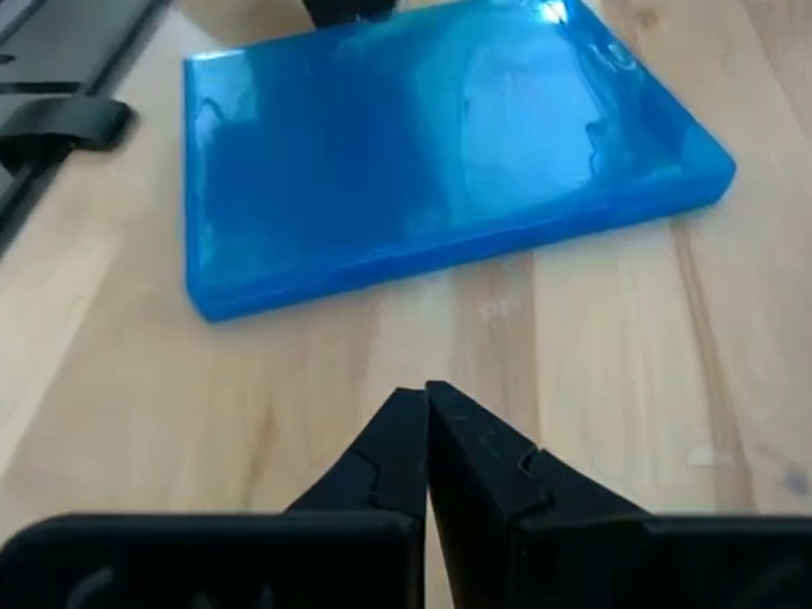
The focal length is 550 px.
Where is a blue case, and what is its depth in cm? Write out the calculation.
Pixel: (457, 134)
Opposite edges: (185, 193), (659, 82)
Size in the image = √((659 − 185)² + (193 − 82)²) = 487 px
Physical size ≈ 17.6 cm
Distance = focal length × physical size ÷ size in the image = 550 × 17.6 ÷ 487 = 19.9 cm
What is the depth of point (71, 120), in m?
0.226
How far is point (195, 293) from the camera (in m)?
0.167
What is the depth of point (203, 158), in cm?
20.3
